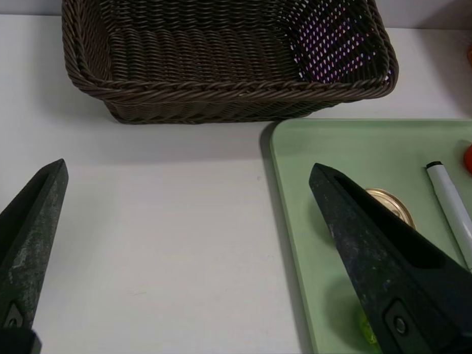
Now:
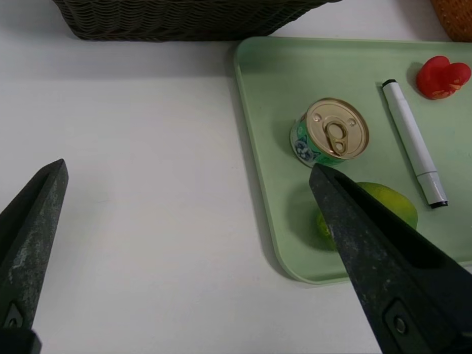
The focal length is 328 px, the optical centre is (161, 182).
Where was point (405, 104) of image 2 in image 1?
[452, 189]
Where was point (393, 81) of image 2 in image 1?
[438, 164]
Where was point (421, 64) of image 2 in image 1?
[469, 143]
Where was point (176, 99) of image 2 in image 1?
[212, 184]
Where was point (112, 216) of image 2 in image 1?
[147, 309]
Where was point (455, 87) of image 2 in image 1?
out of view
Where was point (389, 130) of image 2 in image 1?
[435, 216]
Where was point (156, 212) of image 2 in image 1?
[190, 305]
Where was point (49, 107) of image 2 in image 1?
[89, 193]
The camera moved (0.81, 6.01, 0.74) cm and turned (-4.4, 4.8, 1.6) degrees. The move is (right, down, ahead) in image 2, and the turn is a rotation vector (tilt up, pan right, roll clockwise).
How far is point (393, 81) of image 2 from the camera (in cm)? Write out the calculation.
Match in image 1: (438, 164)
Lens distortion: small
Corrected for the turn = (438, 164) rotated by (4.4, -4.8, -1.6) degrees = (395, 134)
Disparity in y = 134 - 81 = 53 px
Pixels from centre = 134 - 182 = -48 px
Depth = (focal length × move down - pixels from centre × move ahead) / disparity = (328 × 6.01 - (-48) × 0.74) / 53 = (1971.28 - (-35.52)) / 53 = 2006.8 / 53 = 37.9 cm
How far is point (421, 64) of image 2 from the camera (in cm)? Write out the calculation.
Match in image 1: (469, 143)
Lens distortion: small
Corrected for the turn = (469, 143) rotated by (4.4, -4.8, -1.6) degrees = (423, 113)
Disparity in y = 113 - 64 = 49 px
Pixels from centre = 113 - 182 = -69 px
Depth = (focal length × move down - pixels from centre × move ahead) / disparity = (328 × 6.01 - (-69) × 0.74) / 49 = (1971.28 - (-51.06)) / 49 = 2022.34 / 49 = 41.3 cm
